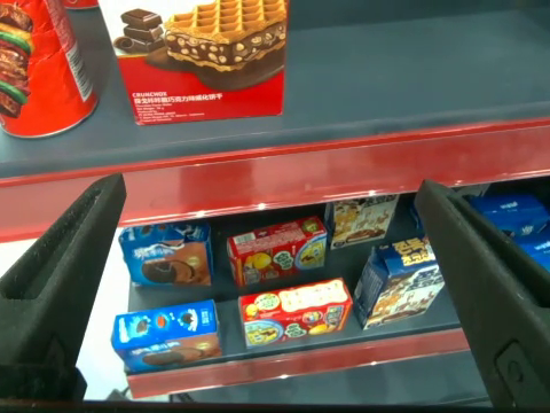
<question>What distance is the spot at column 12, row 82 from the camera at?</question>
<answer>It's roughly 19.8cm from the lens.</answer>
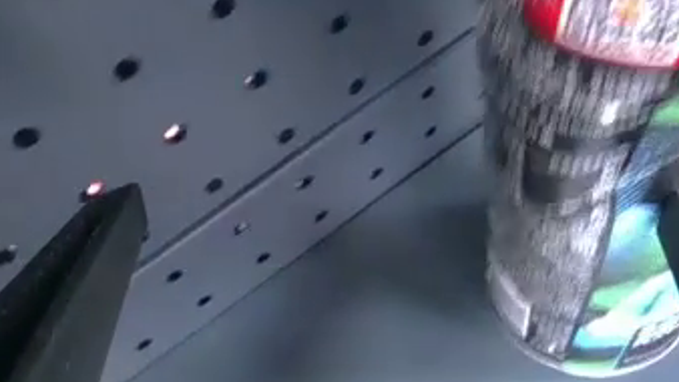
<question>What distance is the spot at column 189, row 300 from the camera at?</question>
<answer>It's roughly 20.7cm from the lens.</answer>
